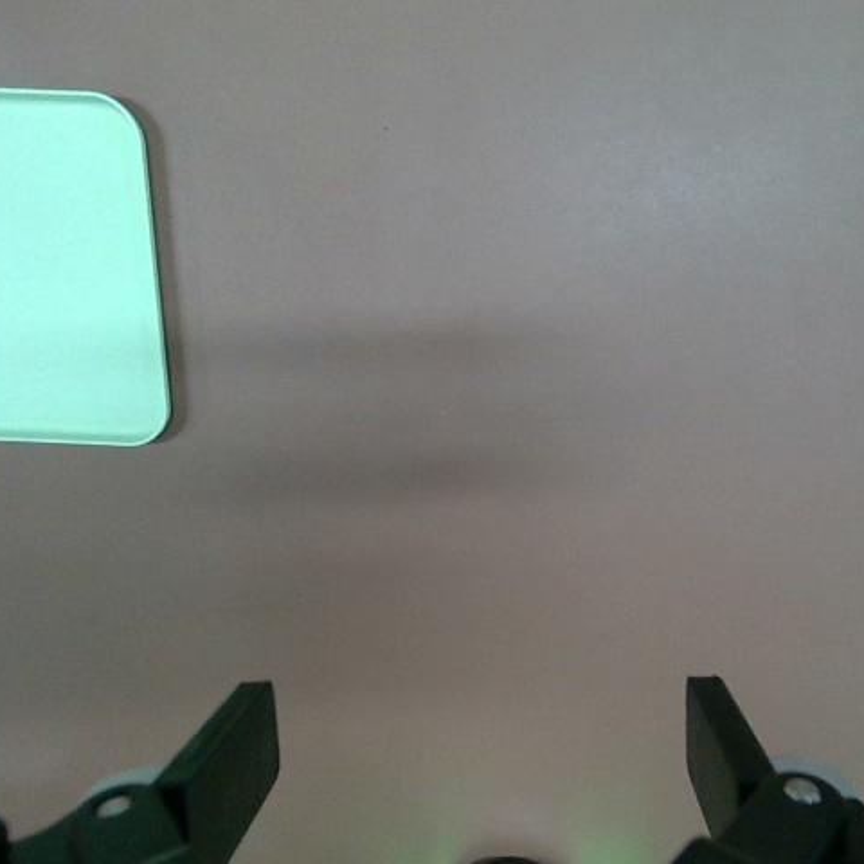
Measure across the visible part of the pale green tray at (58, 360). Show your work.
Real span ≈ 27.3 cm
Edges: (59, 92), (59, 441)
Apparent span = 441 − 92 = 349 px
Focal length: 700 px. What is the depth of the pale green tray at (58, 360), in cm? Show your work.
Depth = focal length × real span ÷ apparent span = 700 × 27.3 ÷ 349 = 54.8 cm
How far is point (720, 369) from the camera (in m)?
0.54
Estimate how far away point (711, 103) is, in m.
0.49
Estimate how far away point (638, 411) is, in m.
0.55
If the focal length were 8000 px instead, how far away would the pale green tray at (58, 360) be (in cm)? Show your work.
Depth = focal length × real span ÷ apparent span = 8000 × 27.3 ÷ 349 = 625.8 cm
